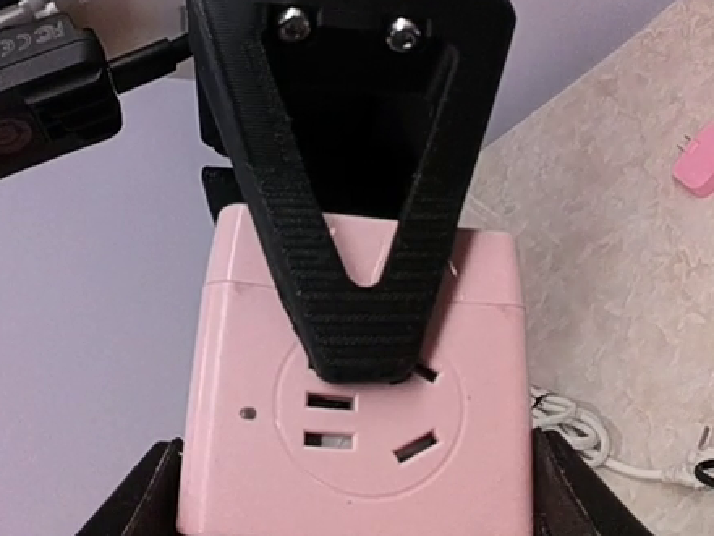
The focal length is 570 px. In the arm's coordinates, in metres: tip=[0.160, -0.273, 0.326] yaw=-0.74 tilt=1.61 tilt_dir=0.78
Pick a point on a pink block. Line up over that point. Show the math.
Pink block: at (297, 462)
Spot straight below the gripper: (353, 466)
Offset right in the image ≈ 0.005 m, after correcting for the viewing angle (in raw pixels, the point is left of the landing spot)
Offset up in the image ≈ -0.010 m
Image right, in the arm's axes = (cos(yaw), sin(yaw)) = (cos(-0.74), sin(-0.74)) = (0.738, -0.674)
Image up, in the arm's axes = (-sin(yaw), cos(yaw)) = (0.674, 0.738)
Move = offset right × image right + offset up × image up = 0.005 × (0.738, -0.674) + (-0.010) × (0.674, 0.738) = (-0.003, -0.011) m
New position = tip + move = (0.160, -0.273) + (-0.003, -0.011) = (0.157, -0.284) m
Length of the move = √((-0.003)² + (-0.011)²) = 0.011 m
Lined up to begin with (within 0.02 m)? 0.011 < 0.02, so yes
